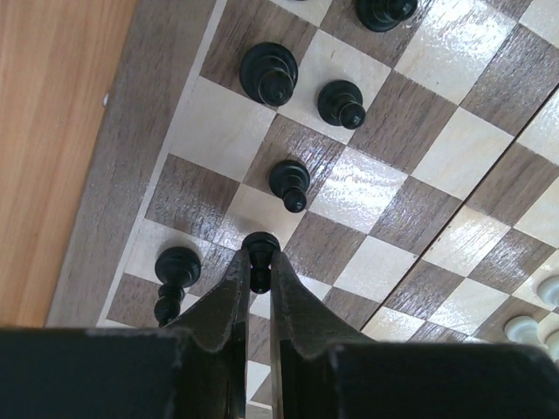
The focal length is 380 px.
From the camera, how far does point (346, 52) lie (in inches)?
5.06

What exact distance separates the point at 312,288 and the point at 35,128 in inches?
5.51

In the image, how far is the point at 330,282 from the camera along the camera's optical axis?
0.18 meters

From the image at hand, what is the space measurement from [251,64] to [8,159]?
11.9 cm

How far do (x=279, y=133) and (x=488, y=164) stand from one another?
8.6 centimetres

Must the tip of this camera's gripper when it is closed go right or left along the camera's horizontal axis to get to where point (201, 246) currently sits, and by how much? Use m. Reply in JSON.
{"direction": "left", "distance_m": 0.027}

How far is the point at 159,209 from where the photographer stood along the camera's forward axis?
15.1 centimetres

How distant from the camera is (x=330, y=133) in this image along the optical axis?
0.14 meters

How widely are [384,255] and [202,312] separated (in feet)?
0.35

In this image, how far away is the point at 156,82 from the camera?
0.13m

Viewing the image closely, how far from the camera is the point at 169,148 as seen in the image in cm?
13.9

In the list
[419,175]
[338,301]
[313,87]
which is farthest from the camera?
[338,301]

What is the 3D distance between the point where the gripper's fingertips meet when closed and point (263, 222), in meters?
0.02

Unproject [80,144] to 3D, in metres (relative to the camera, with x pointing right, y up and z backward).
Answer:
(-0.086, 0.028, -0.160)

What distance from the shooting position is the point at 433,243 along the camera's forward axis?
0.559ft

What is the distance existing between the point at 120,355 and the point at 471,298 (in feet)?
0.63

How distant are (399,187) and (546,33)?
2.76 inches

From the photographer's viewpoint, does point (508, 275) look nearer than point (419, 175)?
No

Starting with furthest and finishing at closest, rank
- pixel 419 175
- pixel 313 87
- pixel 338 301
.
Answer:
pixel 338 301
pixel 419 175
pixel 313 87

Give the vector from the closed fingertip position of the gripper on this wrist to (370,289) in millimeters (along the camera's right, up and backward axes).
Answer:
(50, -19, -31)

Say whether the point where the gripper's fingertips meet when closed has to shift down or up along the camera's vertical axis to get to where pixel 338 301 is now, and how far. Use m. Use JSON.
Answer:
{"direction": "down", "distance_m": 0.026}

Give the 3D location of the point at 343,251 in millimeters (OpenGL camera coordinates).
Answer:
(28, -19, -168)

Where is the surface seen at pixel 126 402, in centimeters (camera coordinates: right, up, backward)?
(-1.2, -1.6, -3.0)

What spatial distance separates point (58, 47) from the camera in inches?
5.56

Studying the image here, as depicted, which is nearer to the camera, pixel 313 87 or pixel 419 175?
pixel 313 87

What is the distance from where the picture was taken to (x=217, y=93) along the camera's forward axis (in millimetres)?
131
